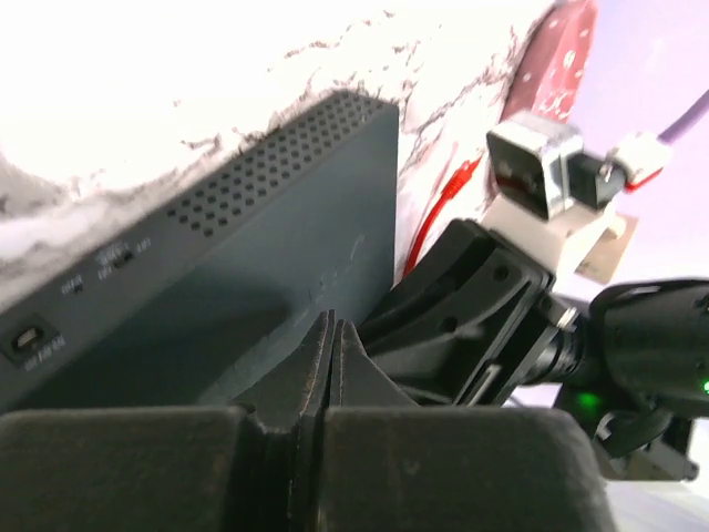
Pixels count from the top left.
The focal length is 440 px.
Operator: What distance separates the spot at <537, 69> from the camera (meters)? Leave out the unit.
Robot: 0.332
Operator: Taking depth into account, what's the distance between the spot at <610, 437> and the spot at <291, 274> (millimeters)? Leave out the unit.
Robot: 242
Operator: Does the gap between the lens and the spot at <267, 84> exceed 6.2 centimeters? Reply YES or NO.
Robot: YES
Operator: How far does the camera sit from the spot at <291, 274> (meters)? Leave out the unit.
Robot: 0.142
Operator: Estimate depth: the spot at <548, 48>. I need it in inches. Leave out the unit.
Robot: 13.0
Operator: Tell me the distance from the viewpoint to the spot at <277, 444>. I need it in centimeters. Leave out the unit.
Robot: 4.4
